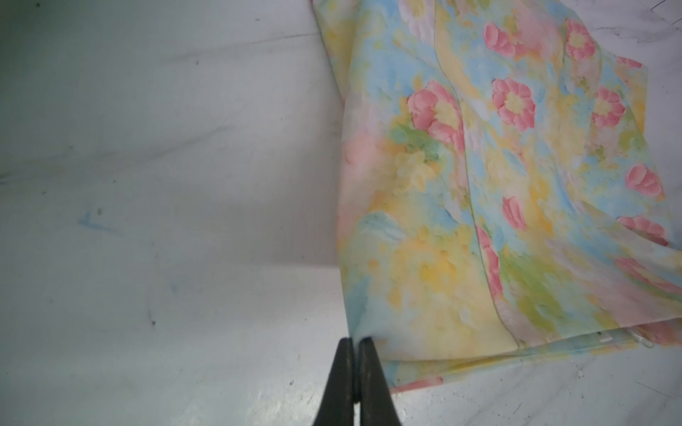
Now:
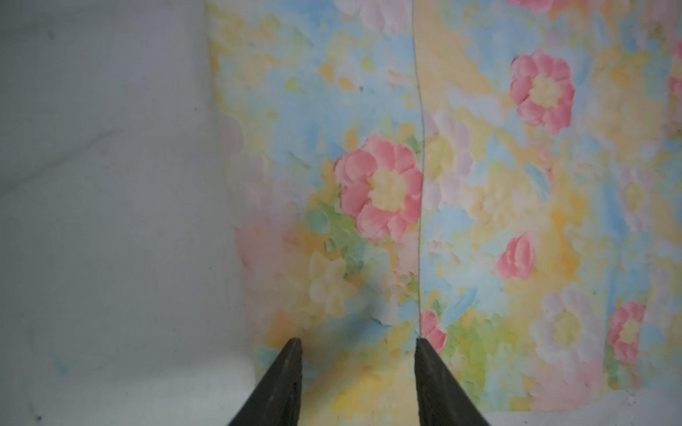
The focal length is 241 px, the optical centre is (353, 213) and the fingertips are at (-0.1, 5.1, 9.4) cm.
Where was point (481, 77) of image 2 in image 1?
[473, 87]
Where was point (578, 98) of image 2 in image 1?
[537, 111]
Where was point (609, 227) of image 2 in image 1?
[564, 204]
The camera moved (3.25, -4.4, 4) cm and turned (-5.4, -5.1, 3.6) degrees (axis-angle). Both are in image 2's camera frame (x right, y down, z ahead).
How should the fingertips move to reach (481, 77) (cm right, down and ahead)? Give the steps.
In image 1: (473, 87)
Lens distortion: small, but non-square pixels can throw off triangulation
Depth ≈ 13.2 cm
Right of the camera ≈ 7.0 cm
Down from the camera ≈ -7.0 cm
From the fingertips = (right, down, depth) - fingertips = (7.0, -7.0, 13.2) - (-0.1, 5.1, 9.4) = (7.1, -12.1, 3.8) cm
Between the fingers? no
